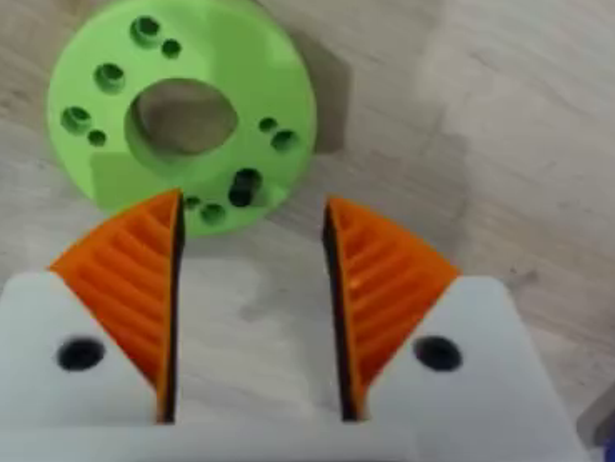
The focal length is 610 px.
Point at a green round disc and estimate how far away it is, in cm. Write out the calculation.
Location: (182, 30)
Edge pixels: (56, 69), (314, 141)
Size in the image = √((314 - 56)² + (141 - 69)²) = 268 px
Real size ≈ 8.5 cm
Distance from the camera = focal length · real size / size in the image = 610 · 8.5 / 268 = 19.3 cm
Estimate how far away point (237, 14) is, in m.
0.180
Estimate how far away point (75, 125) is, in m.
0.202
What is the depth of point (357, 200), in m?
0.238
